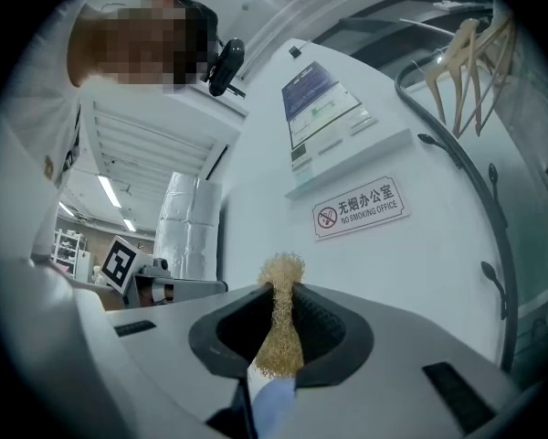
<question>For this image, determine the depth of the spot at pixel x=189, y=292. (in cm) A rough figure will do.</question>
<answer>16 centimeters.</answer>
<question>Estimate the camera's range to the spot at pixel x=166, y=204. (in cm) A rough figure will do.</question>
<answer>70 centimeters.</answer>
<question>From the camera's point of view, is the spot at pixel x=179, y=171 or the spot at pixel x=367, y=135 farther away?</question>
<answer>The spot at pixel x=179, y=171.</answer>
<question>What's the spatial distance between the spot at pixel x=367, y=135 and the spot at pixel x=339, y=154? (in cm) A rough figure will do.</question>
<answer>9 centimeters.</answer>
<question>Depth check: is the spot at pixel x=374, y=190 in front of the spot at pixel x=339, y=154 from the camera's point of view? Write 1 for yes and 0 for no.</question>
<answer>1</answer>
